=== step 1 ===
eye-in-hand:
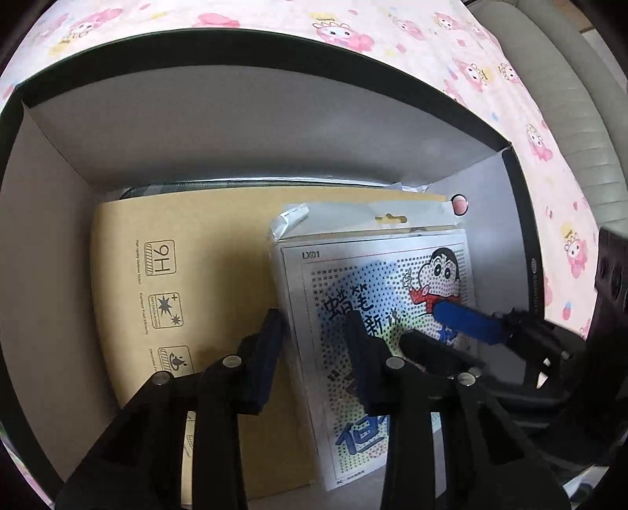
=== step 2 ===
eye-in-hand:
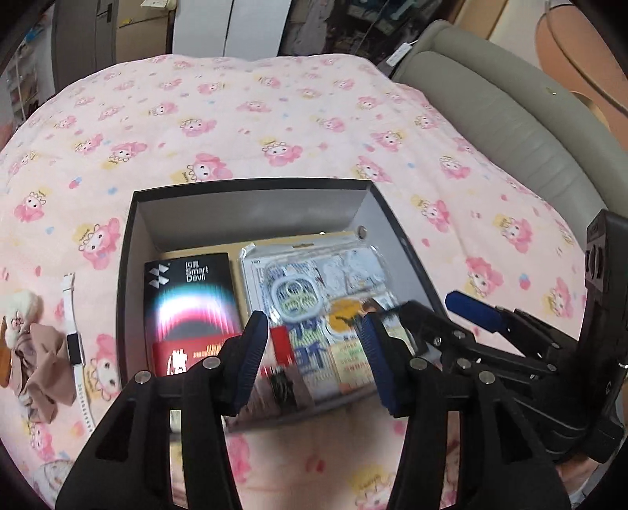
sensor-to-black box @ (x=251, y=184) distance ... 25 cm
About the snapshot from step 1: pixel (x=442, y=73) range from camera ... 29 cm
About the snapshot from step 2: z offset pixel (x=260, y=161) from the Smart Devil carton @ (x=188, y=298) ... 19 cm
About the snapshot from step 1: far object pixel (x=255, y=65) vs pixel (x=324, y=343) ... Pixel (x=324, y=343)
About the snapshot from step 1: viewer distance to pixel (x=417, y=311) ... 16 cm
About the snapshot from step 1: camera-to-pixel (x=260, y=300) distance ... 14 cm
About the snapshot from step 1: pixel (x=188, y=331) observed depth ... 13 cm
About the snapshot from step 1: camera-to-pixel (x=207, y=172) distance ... 14 cm
